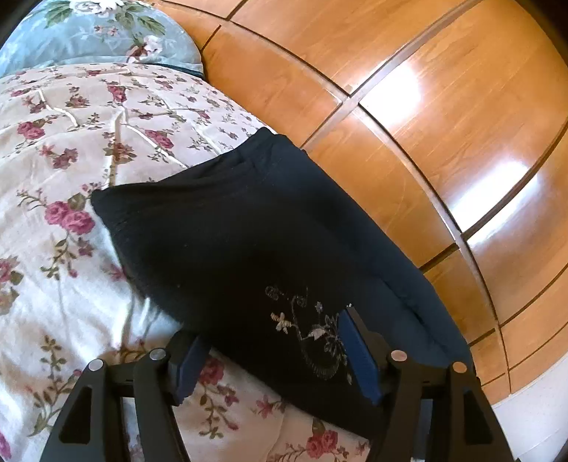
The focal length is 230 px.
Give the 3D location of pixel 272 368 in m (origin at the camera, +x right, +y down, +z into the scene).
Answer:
(-0.006, 0.075, 0.108)

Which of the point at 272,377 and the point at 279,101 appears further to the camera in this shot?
the point at 279,101

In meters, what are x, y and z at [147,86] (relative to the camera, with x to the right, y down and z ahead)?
(-0.186, -0.205, 0.225)

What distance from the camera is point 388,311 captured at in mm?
229

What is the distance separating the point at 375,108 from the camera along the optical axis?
39.3 centimetres

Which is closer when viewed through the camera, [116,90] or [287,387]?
[287,387]

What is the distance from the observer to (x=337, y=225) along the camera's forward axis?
247 millimetres

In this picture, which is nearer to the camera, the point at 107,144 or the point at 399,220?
the point at 107,144

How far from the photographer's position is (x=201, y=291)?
10.7 cm

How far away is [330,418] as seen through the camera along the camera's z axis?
0.108m

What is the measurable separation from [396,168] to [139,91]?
18.67 inches

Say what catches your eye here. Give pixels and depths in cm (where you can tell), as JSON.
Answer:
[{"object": "cream rose-printed quilted bedspread", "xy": [98, 145], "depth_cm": 11.8}, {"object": "black pants", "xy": [245, 249], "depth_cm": 14.9}, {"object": "wooden wardrobe", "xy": [448, 119], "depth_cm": 34.0}, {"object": "pale-blue floral pillow", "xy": [98, 30]}, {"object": "floral bed", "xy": [61, 286]}]

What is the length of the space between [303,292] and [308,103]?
42.1 centimetres

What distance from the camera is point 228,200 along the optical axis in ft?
0.572

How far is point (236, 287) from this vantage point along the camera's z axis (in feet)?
0.404

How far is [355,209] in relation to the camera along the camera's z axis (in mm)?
246

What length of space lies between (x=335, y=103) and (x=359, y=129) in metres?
0.074
